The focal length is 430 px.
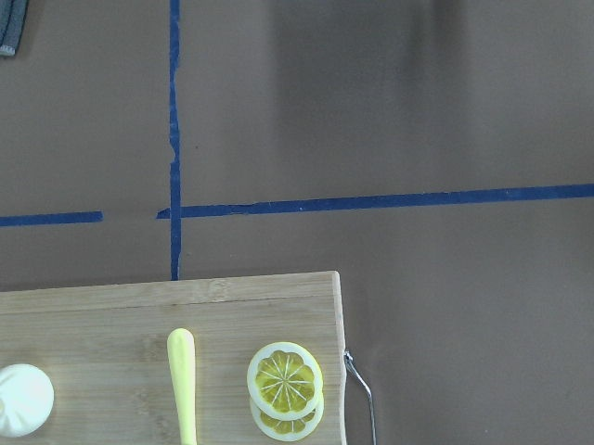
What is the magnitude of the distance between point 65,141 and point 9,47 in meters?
0.11

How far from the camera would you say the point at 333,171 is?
35.9 cm

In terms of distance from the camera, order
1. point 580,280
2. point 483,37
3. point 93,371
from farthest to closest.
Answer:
point 93,371 > point 483,37 > point 580,280

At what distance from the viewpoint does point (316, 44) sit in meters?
0.37

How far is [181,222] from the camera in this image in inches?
15.02

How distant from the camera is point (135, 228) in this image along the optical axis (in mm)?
390

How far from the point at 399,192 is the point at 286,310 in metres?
0.13

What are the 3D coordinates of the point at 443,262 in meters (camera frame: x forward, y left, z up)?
(0.339, -0.114, -0.033)

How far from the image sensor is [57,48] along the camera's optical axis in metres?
0.42

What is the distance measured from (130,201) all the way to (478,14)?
0.34 m

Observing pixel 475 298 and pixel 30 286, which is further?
pixel 30 286

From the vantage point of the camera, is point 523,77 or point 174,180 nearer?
point 523,77

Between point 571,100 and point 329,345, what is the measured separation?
0.27 meters

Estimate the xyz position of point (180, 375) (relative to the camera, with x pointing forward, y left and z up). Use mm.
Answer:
(346, 95, -124)

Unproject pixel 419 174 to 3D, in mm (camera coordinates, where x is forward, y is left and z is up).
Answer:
(346, -98, 37)

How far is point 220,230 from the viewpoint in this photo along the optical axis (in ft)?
1.23

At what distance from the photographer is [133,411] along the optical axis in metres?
0.36

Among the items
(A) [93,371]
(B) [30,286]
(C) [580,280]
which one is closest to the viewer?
(C) [580,280]

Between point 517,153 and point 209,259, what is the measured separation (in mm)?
266

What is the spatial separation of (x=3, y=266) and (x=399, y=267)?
373 millimetres

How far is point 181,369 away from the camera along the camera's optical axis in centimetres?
34.6

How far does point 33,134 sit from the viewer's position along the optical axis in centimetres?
41.6
